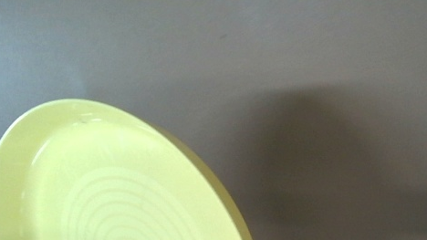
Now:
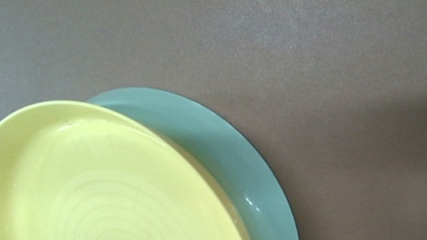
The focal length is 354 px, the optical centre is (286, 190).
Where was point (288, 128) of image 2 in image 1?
hidden
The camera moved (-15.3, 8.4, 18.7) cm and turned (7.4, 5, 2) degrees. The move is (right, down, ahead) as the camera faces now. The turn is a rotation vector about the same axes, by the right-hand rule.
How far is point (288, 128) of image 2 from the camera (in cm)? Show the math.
Same point in image 1: hidden, so can't triangulate
Depth ≈ 16.7 cm
